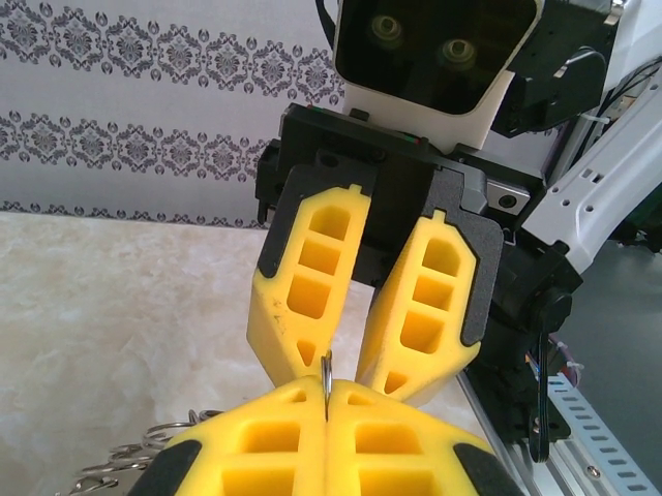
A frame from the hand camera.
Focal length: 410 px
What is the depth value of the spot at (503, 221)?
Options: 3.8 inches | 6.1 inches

6.1 inches

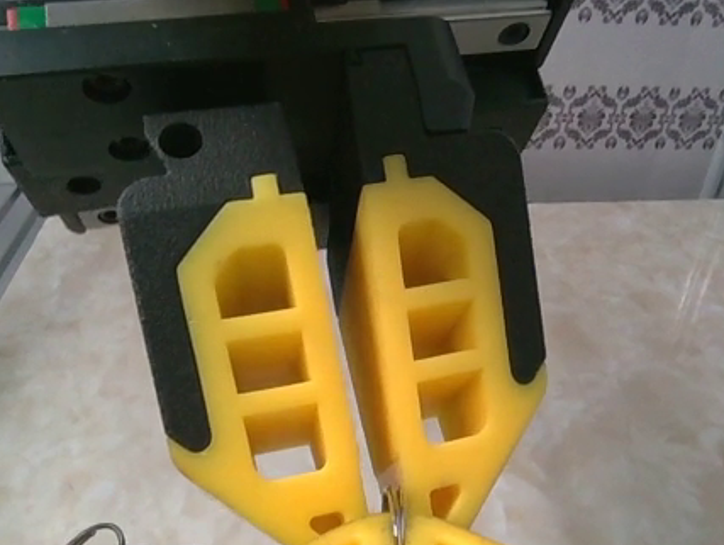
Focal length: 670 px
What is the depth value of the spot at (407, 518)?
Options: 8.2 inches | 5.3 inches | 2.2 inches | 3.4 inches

3.4 inches

